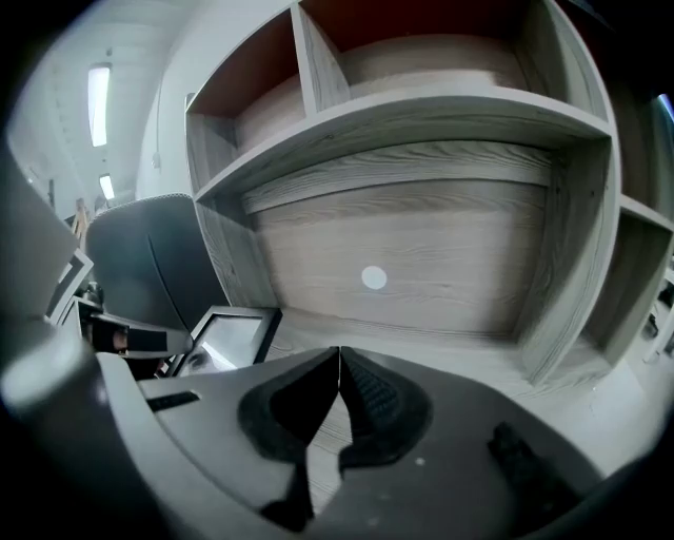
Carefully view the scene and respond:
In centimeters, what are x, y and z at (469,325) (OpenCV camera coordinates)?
(25.4, 10.8, 25.2)

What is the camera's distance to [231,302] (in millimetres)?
335

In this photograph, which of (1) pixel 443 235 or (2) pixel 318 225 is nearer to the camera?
(1) pixel 443 235

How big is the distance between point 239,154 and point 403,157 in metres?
0.390

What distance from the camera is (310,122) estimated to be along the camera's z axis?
4.48 inches

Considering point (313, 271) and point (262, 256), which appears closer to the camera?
point (313, 271)

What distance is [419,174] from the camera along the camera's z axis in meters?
0.190

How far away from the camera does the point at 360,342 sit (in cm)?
30.0

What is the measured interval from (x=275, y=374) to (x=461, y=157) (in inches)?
11.52

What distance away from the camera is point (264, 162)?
18.1cm

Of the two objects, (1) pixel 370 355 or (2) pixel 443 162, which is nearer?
(1) pixel 370 355

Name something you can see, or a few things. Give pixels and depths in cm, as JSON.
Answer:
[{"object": "back panel", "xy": [421, 243], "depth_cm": 24.0}]

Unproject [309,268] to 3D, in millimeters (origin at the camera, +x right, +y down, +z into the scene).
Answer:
(-71, -4, 361)

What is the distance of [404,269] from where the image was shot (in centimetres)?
27.0

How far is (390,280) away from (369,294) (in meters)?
0.057

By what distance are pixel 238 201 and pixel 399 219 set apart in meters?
0.371

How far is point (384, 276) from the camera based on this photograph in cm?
29.2

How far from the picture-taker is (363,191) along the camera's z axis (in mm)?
243
